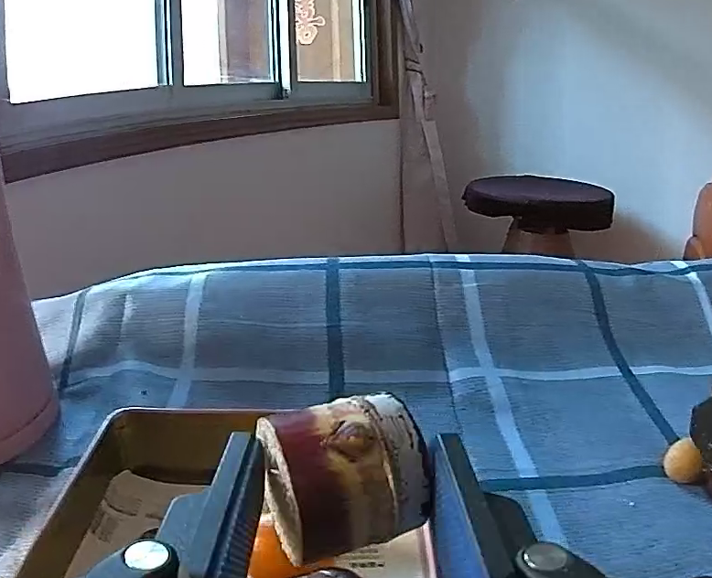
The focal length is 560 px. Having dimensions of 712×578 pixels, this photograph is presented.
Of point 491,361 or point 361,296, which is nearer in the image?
point 491,361

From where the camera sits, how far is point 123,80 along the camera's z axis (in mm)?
1308

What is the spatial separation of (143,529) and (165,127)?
1261 mm

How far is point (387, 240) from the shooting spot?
253.8cm

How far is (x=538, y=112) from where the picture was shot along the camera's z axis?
246.0 cm

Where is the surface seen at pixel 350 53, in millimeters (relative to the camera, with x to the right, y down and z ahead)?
(-17, -1024, 2299)

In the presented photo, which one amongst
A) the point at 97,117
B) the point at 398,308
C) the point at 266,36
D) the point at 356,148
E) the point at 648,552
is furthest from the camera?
the point at 356,148

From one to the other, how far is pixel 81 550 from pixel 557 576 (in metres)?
0.217

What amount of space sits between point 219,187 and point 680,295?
4.364 feet

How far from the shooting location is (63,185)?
1.086m

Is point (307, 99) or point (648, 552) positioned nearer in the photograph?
point (648, 552)

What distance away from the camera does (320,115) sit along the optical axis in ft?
6.384

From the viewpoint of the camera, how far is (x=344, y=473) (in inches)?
4.13

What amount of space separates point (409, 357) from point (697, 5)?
8.209 feet

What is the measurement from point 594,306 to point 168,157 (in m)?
1.195

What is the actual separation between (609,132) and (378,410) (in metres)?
2.605

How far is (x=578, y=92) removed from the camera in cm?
233.8

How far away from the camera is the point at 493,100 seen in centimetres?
253.3

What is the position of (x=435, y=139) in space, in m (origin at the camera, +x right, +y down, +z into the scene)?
(0.363, -0.682, 2.493)

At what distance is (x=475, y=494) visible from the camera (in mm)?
95

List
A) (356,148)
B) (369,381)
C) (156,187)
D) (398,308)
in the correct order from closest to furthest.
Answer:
1. (369,381)
2. (398,308)
3. (156,187)
4. (356,148)

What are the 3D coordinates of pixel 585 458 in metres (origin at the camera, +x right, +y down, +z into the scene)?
(0.132, 0.096, 0.294)

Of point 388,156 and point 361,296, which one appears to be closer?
point 361,296
